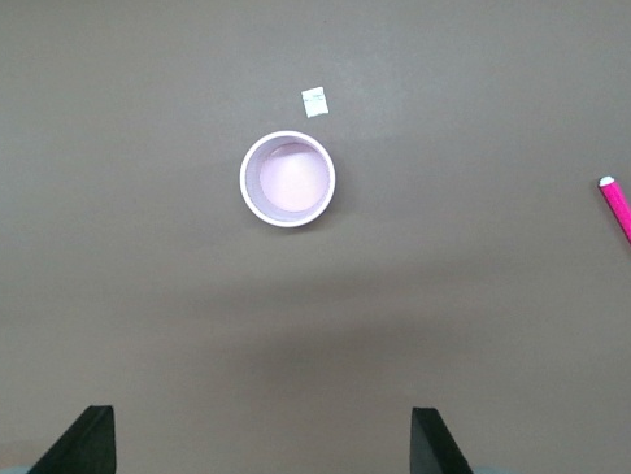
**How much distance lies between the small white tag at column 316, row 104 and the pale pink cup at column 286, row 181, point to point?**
My estimate is 9.1 centimeters.

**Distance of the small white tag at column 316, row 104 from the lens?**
The small white tag at column 316, row 104 sits about 55.7 centimeters away.

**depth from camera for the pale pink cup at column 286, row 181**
56.1 centimeters, roughly.

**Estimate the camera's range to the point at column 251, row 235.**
I'd estimate 57.8 centimeters.

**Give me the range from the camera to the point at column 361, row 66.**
I'd estimate 55.1 centimeters.

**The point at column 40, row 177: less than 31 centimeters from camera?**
no

